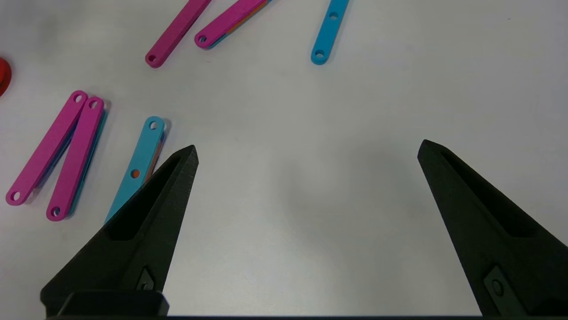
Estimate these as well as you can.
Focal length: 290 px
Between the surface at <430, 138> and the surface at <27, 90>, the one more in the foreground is the surface at <430, 138>.
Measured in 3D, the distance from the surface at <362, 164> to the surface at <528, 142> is 15.3 cm.
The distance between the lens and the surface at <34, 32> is 34.5 cm.
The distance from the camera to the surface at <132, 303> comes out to 6.1 cm.
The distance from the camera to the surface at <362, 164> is 26.9 cm.
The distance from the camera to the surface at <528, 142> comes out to 26.3 cm.
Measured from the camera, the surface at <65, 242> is 27.2 cm away.
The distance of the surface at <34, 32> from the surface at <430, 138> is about 46.5 cm.
